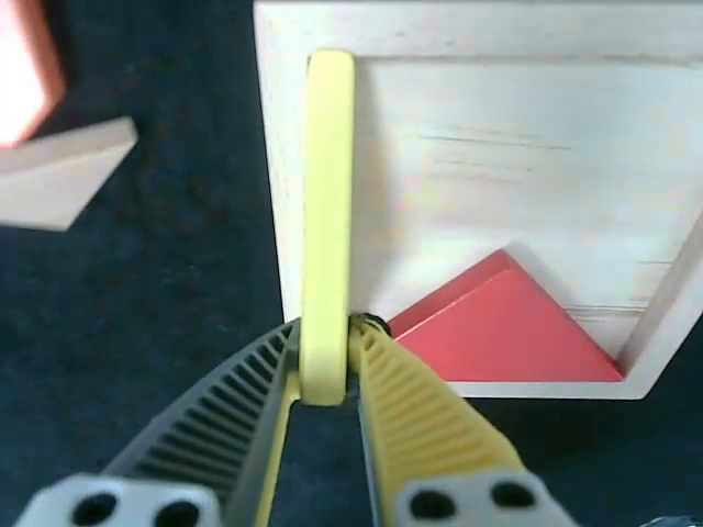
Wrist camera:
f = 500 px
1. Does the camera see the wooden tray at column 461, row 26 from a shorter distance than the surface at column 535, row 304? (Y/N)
Y
